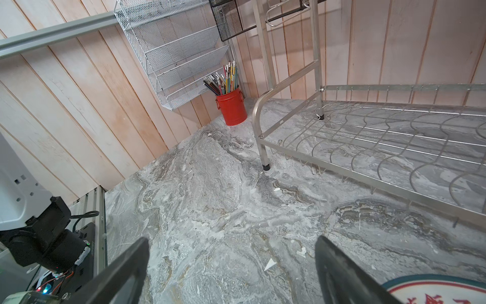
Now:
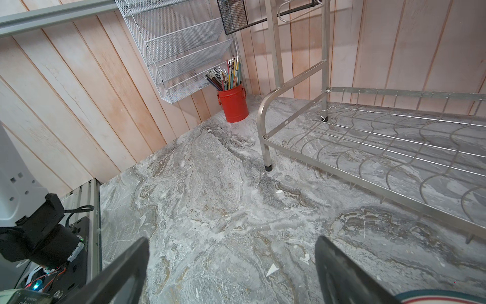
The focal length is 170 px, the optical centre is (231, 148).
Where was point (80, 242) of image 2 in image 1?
[86, 247]
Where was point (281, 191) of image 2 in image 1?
[278, 189]
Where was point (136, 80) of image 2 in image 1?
[137, 90]
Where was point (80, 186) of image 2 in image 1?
[86, 194]
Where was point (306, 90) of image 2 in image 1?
[302, 90]
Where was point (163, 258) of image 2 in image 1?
[166, 258]
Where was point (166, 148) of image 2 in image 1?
[168, 154]
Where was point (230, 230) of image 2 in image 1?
[230, 228]
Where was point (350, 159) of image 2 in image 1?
[346, 154]
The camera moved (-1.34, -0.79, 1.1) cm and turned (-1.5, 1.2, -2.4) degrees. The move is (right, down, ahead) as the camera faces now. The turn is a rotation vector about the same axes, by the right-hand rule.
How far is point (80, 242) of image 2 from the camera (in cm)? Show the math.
Match in image 1: (86, 247)
Lens distortion: small, but non-square pixels can throw off triangulation
Estimated depth ~ 36.2 cm
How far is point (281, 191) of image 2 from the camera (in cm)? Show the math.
Match in image 1: (278, 189)
Lens distortion: small
With the camera's turn undone = (278, 189) rotated by (1.5, -1.2, 2.4) degrees = (272, 186)
Disparity in x = 272 - 281 = -9 px, too small to triangulate
Estimated depth ~ 33.5 cm
